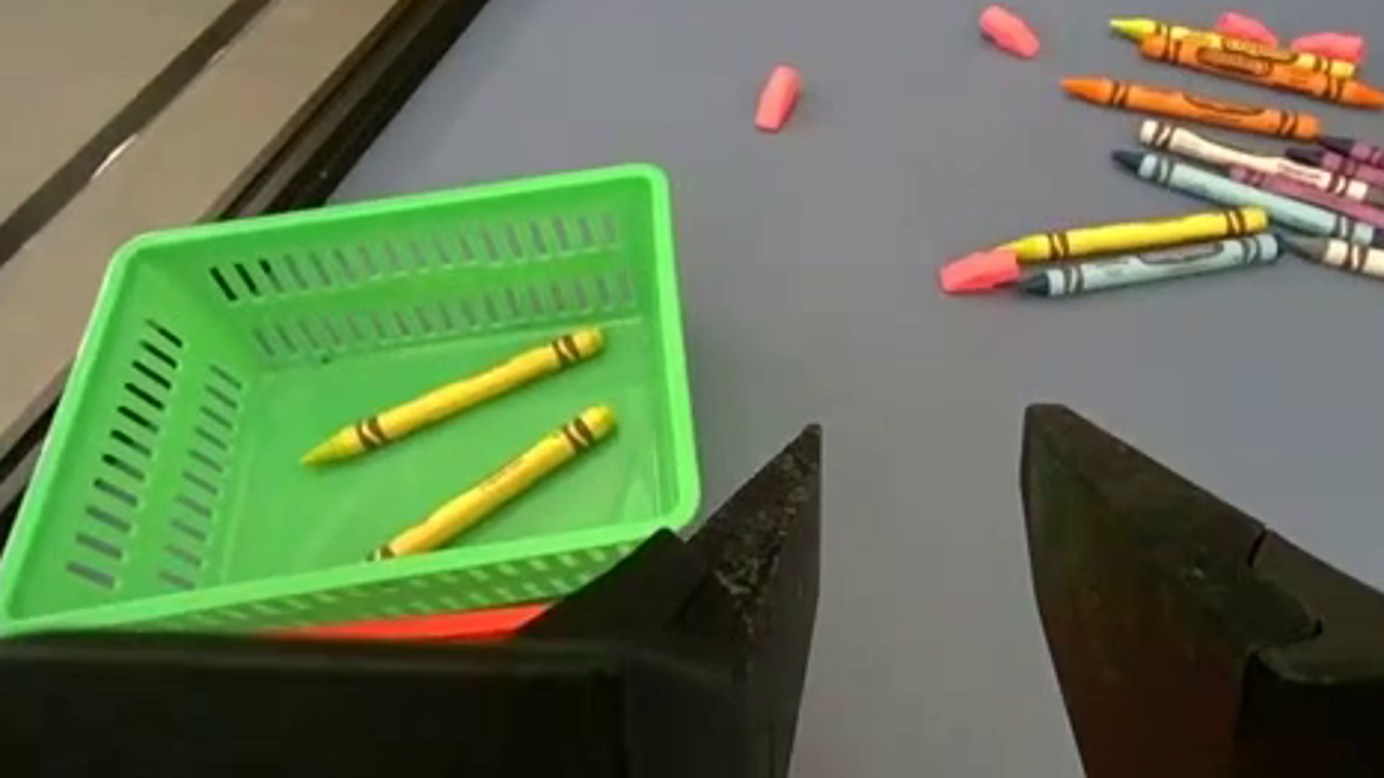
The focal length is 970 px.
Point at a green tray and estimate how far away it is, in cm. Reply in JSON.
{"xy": [360, 384], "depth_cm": 29.6}
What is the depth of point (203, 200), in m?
1.538
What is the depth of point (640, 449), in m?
0.281
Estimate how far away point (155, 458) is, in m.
0.252
